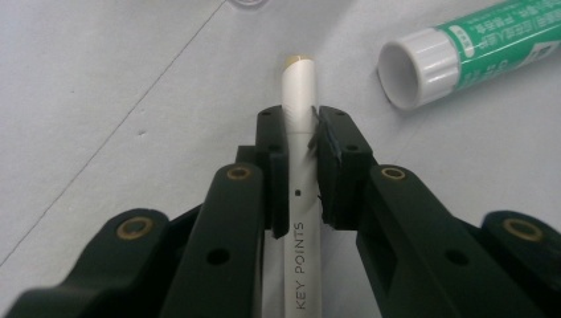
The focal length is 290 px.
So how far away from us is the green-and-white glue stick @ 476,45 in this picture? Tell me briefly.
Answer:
It's about 9.1 cm away.
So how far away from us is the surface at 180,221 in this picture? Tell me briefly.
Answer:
It's about 6.7 cm away.
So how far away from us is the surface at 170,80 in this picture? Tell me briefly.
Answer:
It's about 10.8 cm away.
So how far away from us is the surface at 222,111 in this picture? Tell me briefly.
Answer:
It's about 10.8 cm away.
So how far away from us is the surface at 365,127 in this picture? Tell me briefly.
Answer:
It's about 11.2 cm away.
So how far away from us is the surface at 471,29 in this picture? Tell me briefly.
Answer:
It's about 9.2 cm away.
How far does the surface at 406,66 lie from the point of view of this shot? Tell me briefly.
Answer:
Roughly 9.4 cm.
